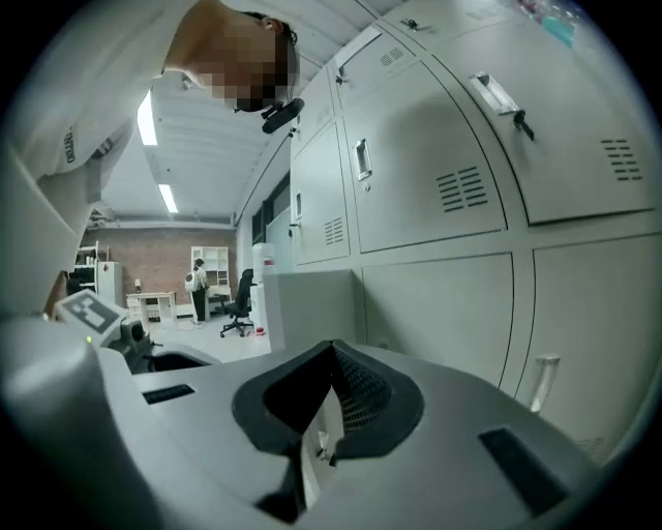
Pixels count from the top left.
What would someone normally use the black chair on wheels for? Sitting at a desk
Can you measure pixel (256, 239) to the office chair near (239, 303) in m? 1.80 m
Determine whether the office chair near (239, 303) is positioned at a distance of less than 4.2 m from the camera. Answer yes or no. Yes
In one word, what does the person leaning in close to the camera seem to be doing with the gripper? Demonstrating
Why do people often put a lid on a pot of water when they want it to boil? The lid traps heat, so the water boils sooner.
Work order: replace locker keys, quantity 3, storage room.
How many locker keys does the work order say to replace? The work order says to replace 3 locker keys.
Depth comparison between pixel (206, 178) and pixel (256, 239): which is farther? Pixel (256, 239)
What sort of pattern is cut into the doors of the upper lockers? They have rows of short horizontal vent slots.
